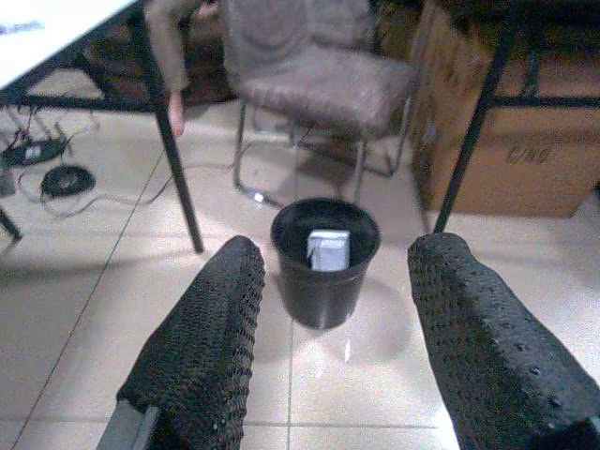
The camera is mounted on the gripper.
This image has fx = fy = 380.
From the camera, how far is the spot at pixel <31, 394>? Report lengths in centimeters.
Answer:
86.6 centimeters
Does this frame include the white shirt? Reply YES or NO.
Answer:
NO
Tell me the distance from the viewpoint to the white carton. Report lengths in centimeters.
Answer:
99.5 centimeters
what's the real distance the spot at pixel <355, 284> to the spot at pixel <237, 183>
Report lengths in centimeters.
Answer:
66.0 centimeters
